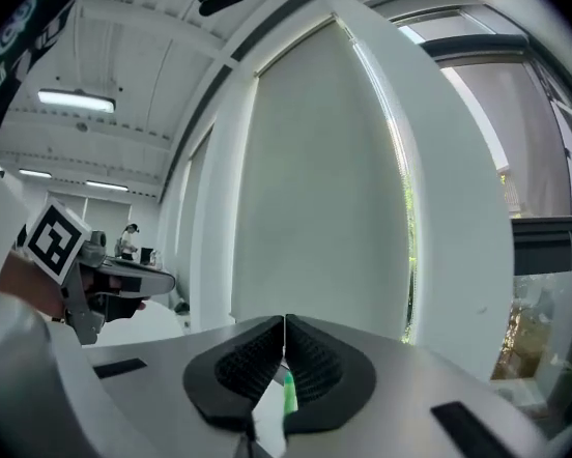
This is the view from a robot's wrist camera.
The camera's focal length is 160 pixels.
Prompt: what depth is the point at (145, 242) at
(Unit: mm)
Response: 4201 mm

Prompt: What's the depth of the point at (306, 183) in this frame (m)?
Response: 0.565 m

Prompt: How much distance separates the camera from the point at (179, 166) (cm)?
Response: 233.2 cm

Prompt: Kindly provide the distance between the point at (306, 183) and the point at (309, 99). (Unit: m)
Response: 0.440 m

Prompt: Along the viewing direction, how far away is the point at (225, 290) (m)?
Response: 0.823 m

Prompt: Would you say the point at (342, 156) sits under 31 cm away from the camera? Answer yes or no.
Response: no

